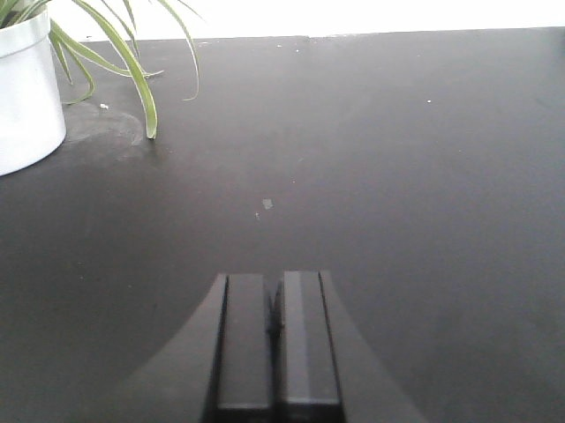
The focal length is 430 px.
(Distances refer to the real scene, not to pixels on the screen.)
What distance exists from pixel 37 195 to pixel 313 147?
26.1cm

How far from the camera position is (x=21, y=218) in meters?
0.36

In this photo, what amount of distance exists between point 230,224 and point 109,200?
0.11 metres

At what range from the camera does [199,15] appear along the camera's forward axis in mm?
785

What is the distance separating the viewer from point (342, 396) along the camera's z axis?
0.240 ft

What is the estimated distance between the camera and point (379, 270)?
0.30 metres

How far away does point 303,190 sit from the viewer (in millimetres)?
385

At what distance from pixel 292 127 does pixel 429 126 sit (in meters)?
0.15

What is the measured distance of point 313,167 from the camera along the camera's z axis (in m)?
0.41

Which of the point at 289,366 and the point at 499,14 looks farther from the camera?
the point at 499,14

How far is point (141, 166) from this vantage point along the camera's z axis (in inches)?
16.69

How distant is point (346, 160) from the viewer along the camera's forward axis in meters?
0.42

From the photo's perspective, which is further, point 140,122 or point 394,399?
point 140,122

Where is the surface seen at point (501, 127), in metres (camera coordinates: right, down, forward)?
(0.243, -0.069, 0.465)

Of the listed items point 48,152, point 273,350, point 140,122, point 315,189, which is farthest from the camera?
point 140,122

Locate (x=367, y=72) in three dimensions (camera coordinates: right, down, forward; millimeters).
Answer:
(132, -167, 606)

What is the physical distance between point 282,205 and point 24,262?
0.20 m

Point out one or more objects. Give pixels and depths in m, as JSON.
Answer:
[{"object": "white pot", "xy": [26, 98], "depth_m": 0.398}]
